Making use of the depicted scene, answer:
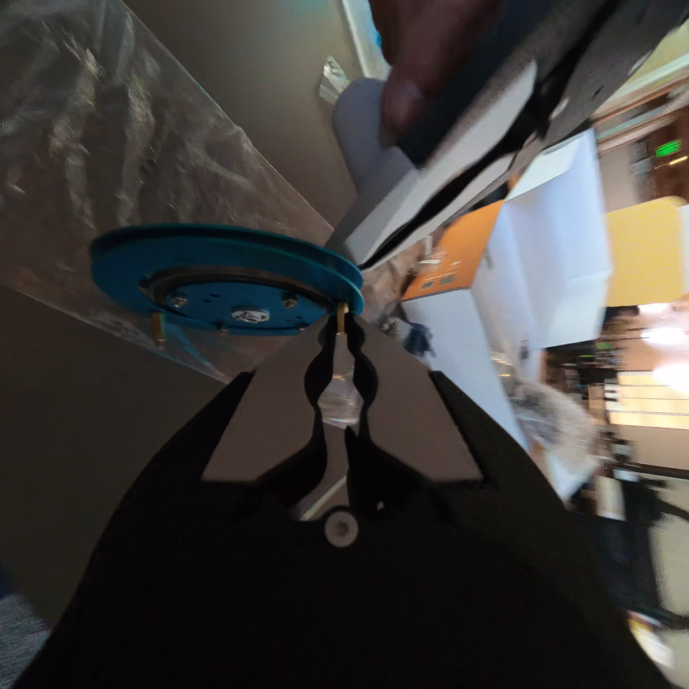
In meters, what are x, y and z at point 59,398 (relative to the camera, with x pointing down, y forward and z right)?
(0.026, 0.138, -0.136)

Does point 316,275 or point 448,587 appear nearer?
point 448,587

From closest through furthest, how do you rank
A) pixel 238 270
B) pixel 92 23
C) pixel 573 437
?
1. pixel 238 270
2. pixel 92 23
3. pixel 573 437

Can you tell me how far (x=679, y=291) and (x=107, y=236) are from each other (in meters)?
1.438

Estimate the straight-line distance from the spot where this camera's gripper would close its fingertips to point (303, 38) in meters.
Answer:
0.315

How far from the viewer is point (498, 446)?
0.071 meters

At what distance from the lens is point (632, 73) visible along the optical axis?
120 millimetres

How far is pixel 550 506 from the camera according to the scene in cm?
5.9

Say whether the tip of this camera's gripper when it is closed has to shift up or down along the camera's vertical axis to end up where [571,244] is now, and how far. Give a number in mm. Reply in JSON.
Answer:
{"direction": "up", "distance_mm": 232}

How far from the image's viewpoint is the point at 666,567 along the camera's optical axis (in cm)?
484.5

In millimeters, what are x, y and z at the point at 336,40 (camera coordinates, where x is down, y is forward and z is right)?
(-338, 321, -9)

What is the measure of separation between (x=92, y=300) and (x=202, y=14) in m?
0.223

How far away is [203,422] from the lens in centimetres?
7.7

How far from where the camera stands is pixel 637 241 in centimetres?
95.2

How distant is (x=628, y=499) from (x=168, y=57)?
437.2 centimetres

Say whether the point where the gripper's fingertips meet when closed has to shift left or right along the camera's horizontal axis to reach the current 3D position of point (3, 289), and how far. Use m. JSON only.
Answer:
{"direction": "left", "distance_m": 0.150}

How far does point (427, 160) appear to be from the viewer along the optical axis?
0.312ft

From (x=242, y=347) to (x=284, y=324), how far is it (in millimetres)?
58

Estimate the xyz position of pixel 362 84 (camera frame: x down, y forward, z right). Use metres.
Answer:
(-0.103, 0.115, 0.007)

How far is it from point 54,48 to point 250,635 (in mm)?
256

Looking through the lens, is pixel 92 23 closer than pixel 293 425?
No

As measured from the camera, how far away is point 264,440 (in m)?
0.072

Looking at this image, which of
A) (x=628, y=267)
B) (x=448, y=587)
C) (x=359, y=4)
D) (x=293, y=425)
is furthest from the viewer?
(x=628, y=267)

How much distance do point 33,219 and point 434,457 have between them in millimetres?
200

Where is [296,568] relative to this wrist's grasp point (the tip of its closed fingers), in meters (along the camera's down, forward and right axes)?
(0.051, -0.106, -0.007)

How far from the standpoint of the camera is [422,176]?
3.97 inches

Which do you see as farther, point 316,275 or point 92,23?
point 92,23
